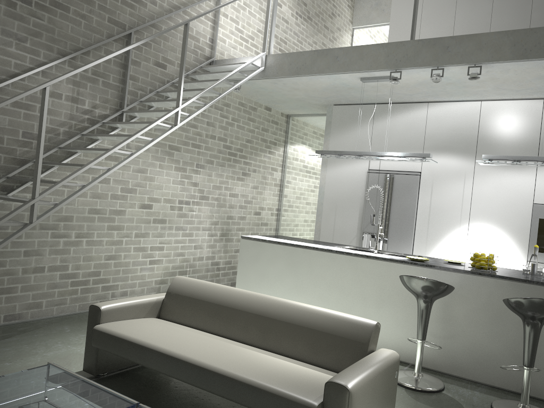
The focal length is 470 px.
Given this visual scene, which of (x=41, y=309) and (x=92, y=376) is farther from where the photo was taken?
(x=41, y=309)

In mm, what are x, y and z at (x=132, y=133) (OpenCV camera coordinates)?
(-1642, -826, 5526)

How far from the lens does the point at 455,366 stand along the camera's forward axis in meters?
4.28

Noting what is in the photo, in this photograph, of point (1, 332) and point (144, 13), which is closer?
point (1, 332)

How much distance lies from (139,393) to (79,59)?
3413 millimetres

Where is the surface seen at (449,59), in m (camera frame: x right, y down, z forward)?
(1.82, -1.49, 4.84)

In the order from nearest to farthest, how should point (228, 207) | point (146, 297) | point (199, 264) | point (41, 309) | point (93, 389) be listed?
point (93, 389), point (146, 297), point (41, 309), point (199, 264), point (228, 207)

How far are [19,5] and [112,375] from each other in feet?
11.1

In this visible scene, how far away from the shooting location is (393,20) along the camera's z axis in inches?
353

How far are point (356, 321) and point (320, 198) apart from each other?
4.21 m

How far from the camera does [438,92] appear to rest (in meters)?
5.93

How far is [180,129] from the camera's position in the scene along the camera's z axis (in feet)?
20.3

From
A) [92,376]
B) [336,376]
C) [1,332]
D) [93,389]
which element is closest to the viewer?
[336,376]

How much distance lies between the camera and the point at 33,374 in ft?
9.13

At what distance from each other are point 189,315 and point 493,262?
9.28 feet

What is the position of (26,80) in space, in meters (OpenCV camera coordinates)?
(-2.31, -1.16, 4.44)

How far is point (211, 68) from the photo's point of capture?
20.6 feet

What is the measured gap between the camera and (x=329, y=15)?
9378 millimetres

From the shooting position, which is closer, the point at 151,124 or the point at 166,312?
the point at 166,312

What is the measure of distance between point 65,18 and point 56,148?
1.30 m

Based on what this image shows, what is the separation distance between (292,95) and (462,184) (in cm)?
265

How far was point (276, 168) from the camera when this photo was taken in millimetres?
8226

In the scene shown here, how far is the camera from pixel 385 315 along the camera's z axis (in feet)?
15.3
